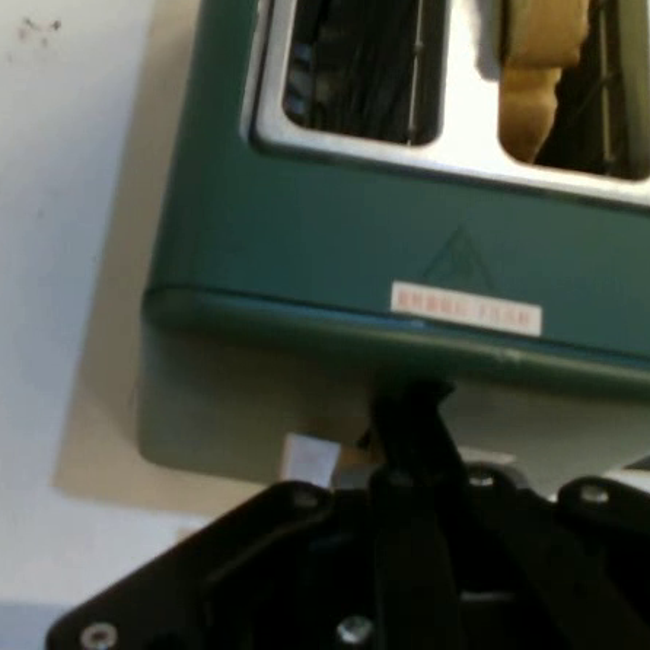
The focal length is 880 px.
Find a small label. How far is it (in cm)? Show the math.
Location: (468, 306)
Edges: (391, 295), (540, 322)
Span in pixels = √((540 - 391)² + (322 - 295)²) = 151 px
Real span ≈ 3.0 cm
Distance from the camera = focal length · real span / span in pixels = 880 · 3.0 / 151 = 17.5 cm
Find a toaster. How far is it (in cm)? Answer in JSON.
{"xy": [293, 242], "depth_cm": 17.4}
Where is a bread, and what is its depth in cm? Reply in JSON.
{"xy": [539, 37], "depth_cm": 18.5}
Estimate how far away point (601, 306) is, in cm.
17.6
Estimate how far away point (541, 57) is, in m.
0.187
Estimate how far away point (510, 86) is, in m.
0.196
